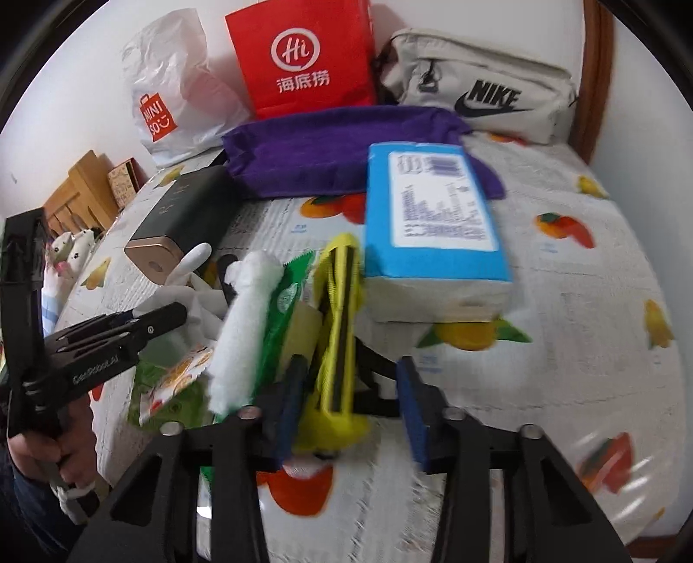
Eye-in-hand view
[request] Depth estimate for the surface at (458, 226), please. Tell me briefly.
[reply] 15.3 centimetres, roughly.
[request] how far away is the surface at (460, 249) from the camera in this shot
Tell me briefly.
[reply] I'd estimate 14.4 centimetres.
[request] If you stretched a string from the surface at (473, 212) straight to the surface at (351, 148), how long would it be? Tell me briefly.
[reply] That's roughly 24.0 centimetres.
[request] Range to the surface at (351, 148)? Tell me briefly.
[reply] The surface at (351, 148) sits about 33.0 centimetres away.
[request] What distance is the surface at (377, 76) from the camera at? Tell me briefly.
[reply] Its depth is about 35.5 centimetres.
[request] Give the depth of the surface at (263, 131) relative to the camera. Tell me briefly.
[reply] The surface at (263, 131) sits about 38.3 centimetres away.
